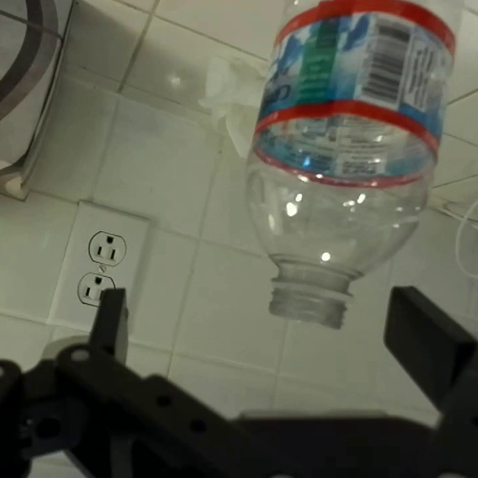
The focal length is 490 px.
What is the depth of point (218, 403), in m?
0.460
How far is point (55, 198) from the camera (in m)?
0.440
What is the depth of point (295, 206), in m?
0.161
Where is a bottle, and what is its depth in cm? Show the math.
Position in the image: (350, 121)
Endpoints: (255, 134), (432, 171)
Size in the image = √((432 − 255)² + (171 − 134)²) = 181 px
True size ≈ 5.8 cm
Distance from the camera = focal length × true size / size in the image = 490 × 5.8 / 181 = 15.7 cm
